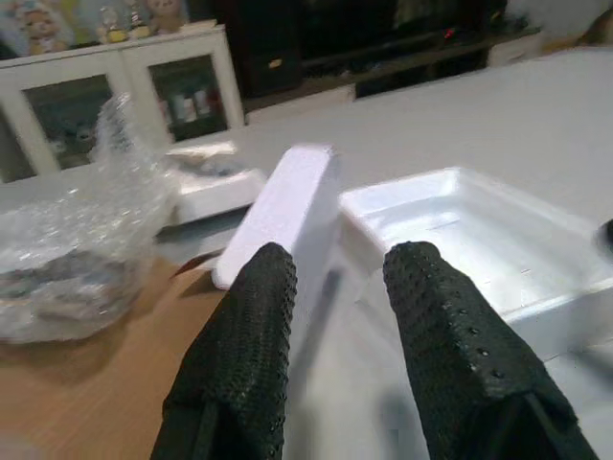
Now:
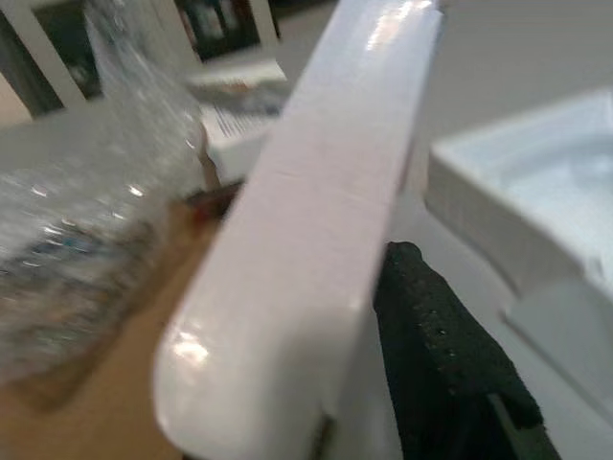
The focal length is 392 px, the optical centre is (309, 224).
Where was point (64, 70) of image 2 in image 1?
[44, 144]
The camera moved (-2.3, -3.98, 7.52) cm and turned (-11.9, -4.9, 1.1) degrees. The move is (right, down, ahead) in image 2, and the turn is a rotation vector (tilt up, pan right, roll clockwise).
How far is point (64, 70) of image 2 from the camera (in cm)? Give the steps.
In image 1: (44, 144)
Lens distortion: small
Corrected for the turn = (44, 144) rotated by (11.9, 4.9, -1.1) degrees = (73, 66)
Disparity in x = 73 − 64 = 9 px, too small to triangulate
Depth ≈ 96.8 cm
